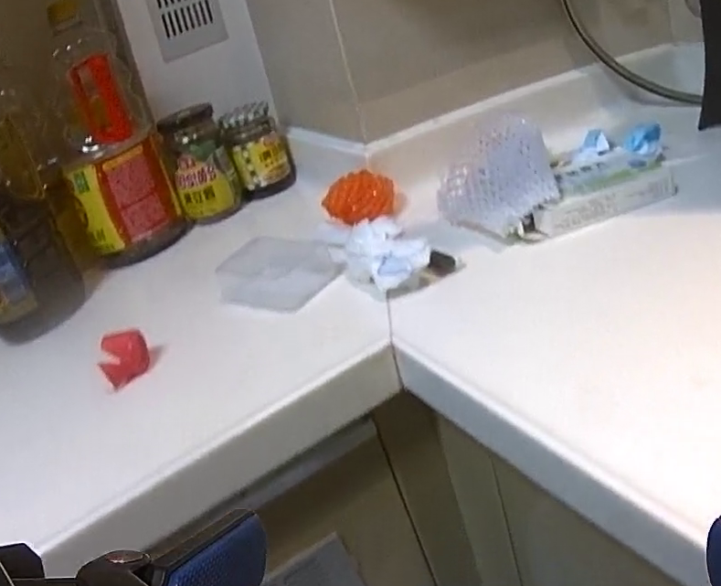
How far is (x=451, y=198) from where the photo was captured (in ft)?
1.809

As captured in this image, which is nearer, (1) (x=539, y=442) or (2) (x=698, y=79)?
(1) (x=539, y=442)

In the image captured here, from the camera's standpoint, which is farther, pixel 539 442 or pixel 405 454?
pixel 405 454

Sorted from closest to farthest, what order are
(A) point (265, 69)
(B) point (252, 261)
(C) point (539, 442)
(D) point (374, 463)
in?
(C) point (539, 442) → (D) point (374, 463) → (B) point (252, 261) → (A) point (265, 69)

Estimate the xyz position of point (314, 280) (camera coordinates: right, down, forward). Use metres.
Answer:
(-0.036, -0.010, 0.542)

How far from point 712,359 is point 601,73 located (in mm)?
503

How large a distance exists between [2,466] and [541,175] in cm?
46.0

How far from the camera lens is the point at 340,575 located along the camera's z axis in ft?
1.654

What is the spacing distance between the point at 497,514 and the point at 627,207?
0.856 feet

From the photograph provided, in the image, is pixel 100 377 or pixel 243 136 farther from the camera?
pixel 243 136

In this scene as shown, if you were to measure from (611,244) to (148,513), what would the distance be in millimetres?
365

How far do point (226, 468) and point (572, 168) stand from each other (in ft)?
1.205

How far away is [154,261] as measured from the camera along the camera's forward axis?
704mm

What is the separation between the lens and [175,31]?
72.8 centimetres

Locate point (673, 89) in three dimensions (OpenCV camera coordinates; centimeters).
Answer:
(37.4, -26.0, 75.4)

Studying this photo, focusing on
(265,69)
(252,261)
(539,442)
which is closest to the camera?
(539,442)

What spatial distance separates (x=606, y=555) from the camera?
0.359m

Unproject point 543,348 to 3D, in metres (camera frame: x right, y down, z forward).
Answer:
(0.106, 0.032, 0.388)

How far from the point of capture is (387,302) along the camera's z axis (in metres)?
0.485

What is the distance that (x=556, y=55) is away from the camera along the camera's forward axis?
70.8 centimetres

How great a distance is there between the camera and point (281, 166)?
2.531 ft

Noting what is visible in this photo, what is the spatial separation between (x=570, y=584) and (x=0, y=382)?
0.519 meters

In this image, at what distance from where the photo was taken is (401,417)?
491 mm
